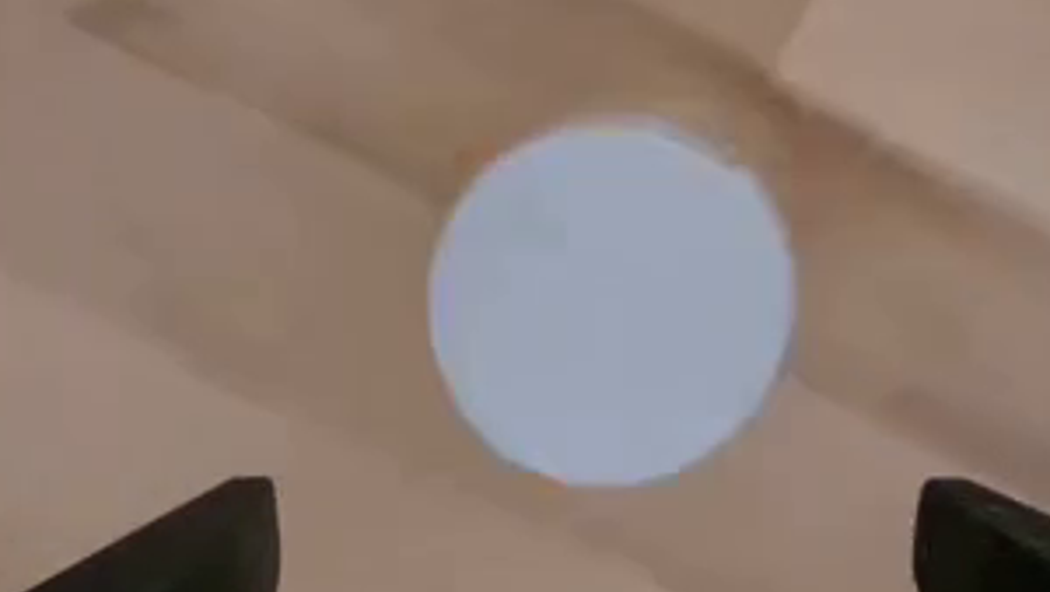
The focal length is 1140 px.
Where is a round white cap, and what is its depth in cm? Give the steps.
Pixel: (614, 303)
Opposite edges: (428, 301), (796, 301)
Span in the image = 796 - 428 = 368 px
True span ≈ 4.4 cm
Distance = focal length * true span / span in the image = 1140 * 4.4 / 368 = 13.6 cm
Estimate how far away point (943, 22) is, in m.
0.19
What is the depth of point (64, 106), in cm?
19.4
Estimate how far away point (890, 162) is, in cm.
19.9
